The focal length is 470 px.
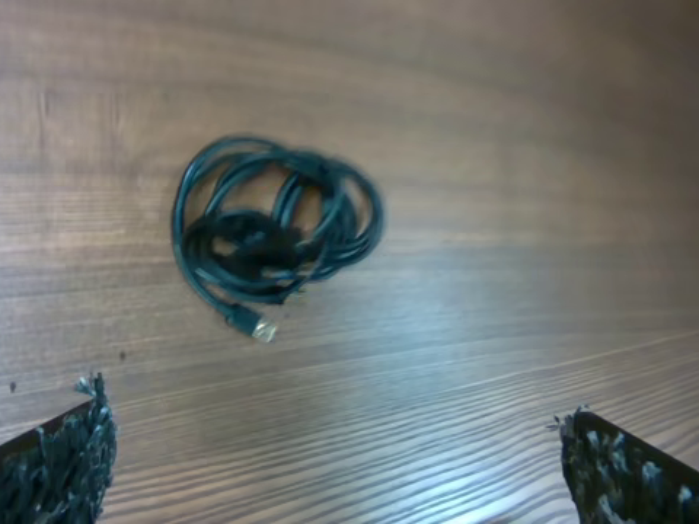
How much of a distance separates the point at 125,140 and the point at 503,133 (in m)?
0.333

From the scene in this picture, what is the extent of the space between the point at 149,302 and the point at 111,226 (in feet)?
0.162

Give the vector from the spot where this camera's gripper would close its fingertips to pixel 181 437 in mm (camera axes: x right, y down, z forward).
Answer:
(-100, 72, 188)

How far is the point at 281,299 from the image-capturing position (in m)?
0.320

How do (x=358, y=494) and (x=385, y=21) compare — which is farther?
(x=385, y=21)

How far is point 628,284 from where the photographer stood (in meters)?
0.539

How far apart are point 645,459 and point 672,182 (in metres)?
0.665

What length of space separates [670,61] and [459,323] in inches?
20.50

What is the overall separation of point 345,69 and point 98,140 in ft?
0.618

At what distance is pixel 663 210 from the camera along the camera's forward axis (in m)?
0.591

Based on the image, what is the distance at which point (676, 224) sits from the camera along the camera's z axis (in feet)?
1.986

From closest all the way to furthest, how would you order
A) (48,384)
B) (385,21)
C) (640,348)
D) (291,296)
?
1. (48,384)
2. (291,296)
3. (385,21)
4. (640,348)

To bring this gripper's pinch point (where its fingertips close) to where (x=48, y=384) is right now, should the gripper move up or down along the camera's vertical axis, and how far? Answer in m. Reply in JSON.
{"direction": "down", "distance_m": 0.032}

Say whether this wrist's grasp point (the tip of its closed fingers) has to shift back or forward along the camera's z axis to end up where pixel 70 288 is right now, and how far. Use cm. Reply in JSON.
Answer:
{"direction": "forward", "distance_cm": 16.5}

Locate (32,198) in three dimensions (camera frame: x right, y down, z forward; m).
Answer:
(-0.173, -0.035, 0.255)

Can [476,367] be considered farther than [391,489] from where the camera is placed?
Yes

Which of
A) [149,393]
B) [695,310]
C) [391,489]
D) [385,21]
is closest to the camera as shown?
[149,393]

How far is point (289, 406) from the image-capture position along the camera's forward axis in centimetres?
32.0

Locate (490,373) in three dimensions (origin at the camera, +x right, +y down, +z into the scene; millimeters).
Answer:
(124, 99, 418)

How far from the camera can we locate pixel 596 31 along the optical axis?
548 mm

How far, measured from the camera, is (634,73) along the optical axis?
583 millimetres

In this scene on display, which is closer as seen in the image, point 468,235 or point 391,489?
point 391,489

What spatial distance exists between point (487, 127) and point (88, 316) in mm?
363

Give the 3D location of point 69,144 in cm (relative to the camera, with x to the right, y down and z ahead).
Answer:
(-16.0, -6.7, 26.6)

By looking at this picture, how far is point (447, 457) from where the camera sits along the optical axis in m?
0.386

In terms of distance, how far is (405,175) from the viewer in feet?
1.271

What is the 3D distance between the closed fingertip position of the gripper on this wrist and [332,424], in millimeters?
253
